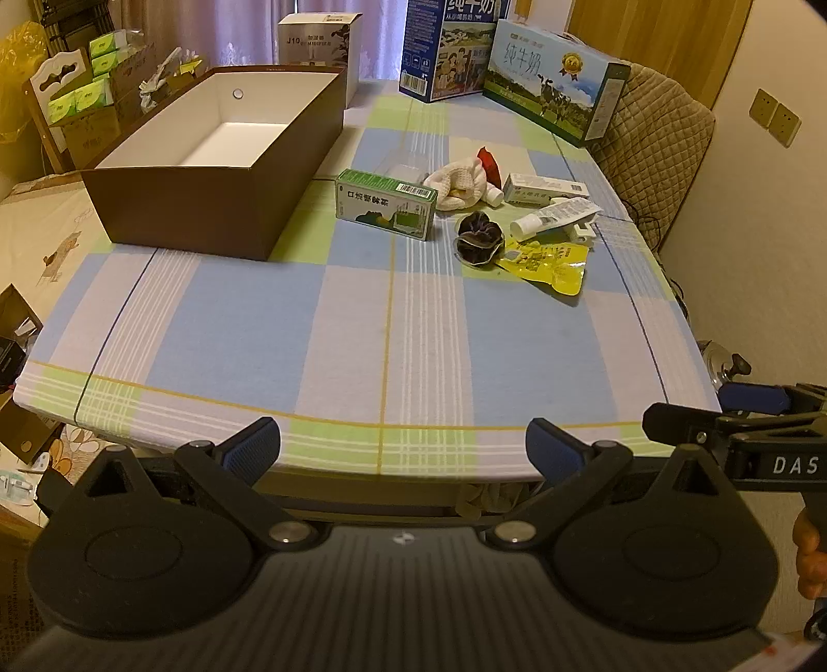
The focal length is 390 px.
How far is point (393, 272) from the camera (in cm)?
39.8
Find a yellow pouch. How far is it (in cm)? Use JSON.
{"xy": [548, 261], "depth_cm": 40.7}
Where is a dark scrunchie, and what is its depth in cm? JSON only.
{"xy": [478, 238], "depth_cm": 39.7}
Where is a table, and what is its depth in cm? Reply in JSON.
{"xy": [393, 321], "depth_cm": 35.8}
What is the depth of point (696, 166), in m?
0.736
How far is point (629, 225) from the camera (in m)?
0.513
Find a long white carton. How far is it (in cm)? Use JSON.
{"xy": [546, 189], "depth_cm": 47.7}
